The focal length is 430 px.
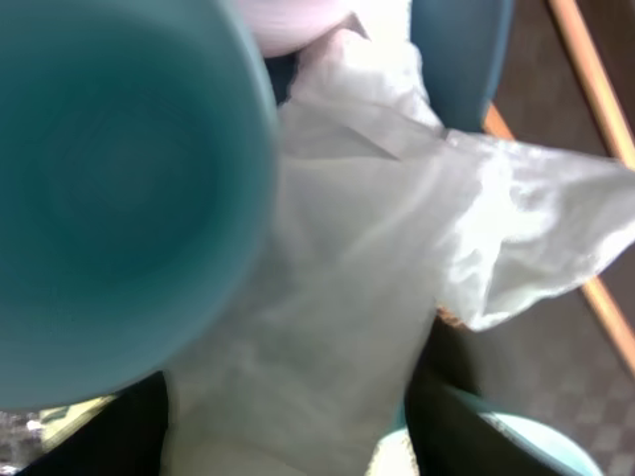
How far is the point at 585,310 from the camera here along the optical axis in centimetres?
18.7

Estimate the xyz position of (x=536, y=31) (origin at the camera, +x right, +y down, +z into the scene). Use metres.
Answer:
(0.081, -0.077, 0.164)

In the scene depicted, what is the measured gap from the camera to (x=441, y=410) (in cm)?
7.5

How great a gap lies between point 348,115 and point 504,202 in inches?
1.88

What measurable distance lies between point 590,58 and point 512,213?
113 millimetres

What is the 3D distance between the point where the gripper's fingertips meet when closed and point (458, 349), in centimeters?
10.4

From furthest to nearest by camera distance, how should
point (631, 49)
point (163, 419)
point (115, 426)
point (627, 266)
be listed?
point (627, 266) > point (631, 49) > point (163, 419) > point (115, 426)

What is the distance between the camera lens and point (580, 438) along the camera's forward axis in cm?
19.6

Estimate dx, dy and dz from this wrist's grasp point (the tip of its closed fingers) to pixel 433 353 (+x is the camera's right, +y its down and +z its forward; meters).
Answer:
(0.053, 0.012, 0.080)

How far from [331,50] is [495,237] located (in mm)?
68

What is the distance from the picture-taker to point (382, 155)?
11.0cm

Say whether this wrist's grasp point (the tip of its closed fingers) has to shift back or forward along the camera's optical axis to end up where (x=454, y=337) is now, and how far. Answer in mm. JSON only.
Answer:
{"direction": "forward", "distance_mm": 81}

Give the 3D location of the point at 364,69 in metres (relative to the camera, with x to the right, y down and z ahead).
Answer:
(0.013, -0.046, 0.118)

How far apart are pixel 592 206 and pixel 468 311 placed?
0.107 feet

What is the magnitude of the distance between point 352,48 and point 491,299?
0.07m

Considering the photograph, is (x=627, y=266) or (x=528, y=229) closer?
(x=528, y=229)

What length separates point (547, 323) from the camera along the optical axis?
7.24 inches

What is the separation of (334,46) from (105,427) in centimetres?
10.7

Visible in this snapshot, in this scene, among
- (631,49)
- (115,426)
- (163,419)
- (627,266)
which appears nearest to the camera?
(115,426)

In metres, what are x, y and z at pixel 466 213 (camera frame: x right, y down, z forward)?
(0.031, -0.005, 0.093)

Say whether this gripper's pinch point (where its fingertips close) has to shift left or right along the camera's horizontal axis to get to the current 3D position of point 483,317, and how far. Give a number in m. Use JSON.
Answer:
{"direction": "right", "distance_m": 0.044}

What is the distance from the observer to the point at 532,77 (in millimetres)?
166

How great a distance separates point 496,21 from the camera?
11.0cm

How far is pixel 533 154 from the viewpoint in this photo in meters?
0.10

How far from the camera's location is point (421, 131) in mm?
108

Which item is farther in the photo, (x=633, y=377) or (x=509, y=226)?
(x=633, y=377)
